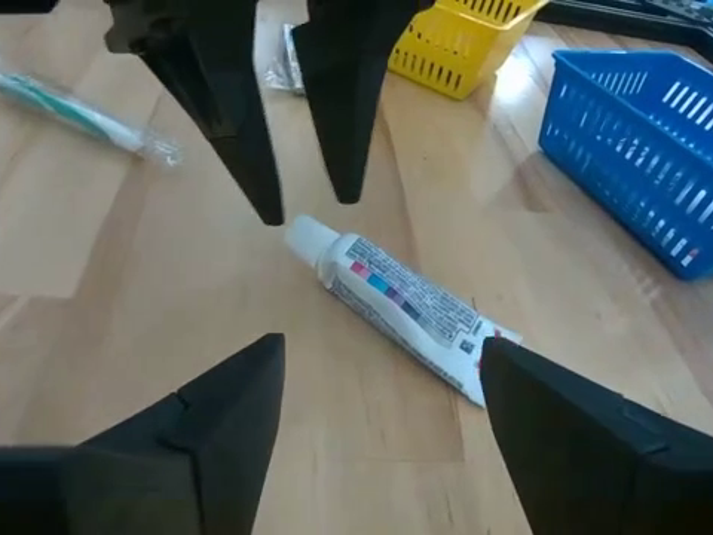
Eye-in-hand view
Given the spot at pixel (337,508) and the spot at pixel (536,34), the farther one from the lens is the spot at pixel (536,34).
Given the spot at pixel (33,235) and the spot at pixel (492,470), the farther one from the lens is the spot at pixel (33,235).
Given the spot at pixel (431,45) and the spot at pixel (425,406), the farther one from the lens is the spot at pixel (431,45).
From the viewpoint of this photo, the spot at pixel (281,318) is 18.6 centimetres away.
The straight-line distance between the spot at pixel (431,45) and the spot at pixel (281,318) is 23.5 centimetres.
